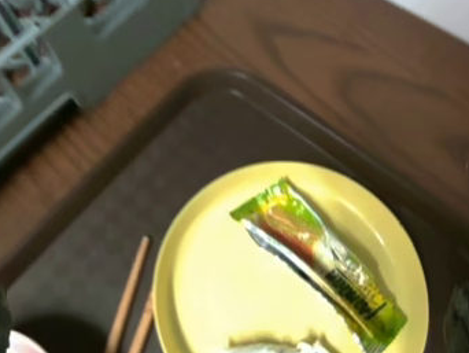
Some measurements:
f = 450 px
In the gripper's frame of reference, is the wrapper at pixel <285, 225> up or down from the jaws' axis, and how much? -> 10.6 cm down
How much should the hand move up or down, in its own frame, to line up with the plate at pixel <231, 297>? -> 14.7 cm down
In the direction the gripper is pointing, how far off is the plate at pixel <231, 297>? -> 17.3 cm
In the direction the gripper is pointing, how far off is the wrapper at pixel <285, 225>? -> 20.2 cm
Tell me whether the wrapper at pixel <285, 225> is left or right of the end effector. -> right
